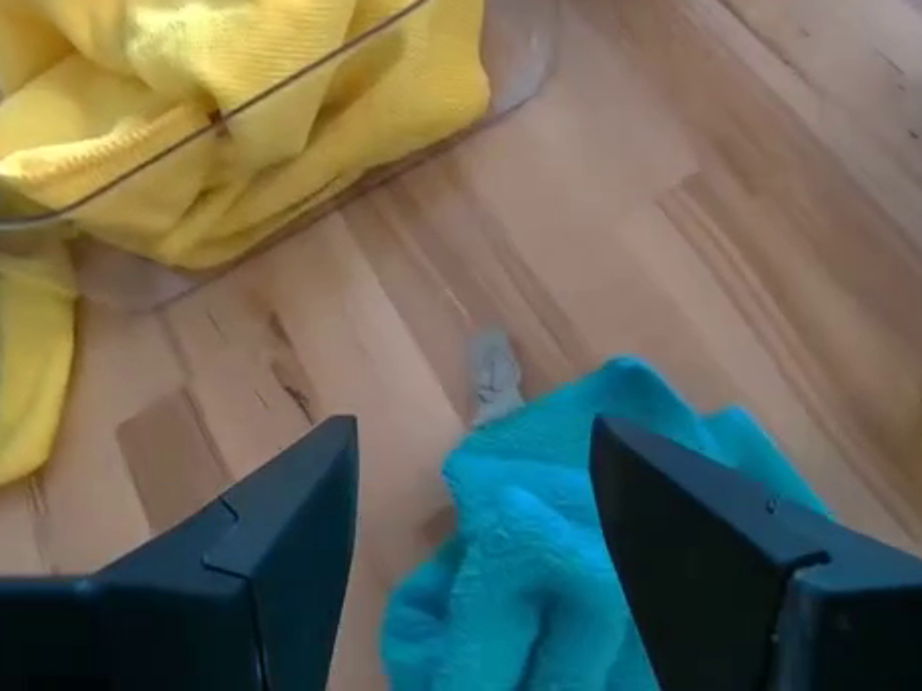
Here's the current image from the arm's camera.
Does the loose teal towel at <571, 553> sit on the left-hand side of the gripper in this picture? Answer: no
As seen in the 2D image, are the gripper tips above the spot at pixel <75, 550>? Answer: Yes.
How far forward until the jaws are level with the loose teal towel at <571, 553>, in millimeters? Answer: 65 millimeters forward.
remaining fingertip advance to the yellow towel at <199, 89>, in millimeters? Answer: Around 133 millimeters forward.
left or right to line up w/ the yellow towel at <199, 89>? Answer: I'm going with left.
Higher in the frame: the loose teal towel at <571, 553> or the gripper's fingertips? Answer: The gripper's fingertips are higher in the frame.
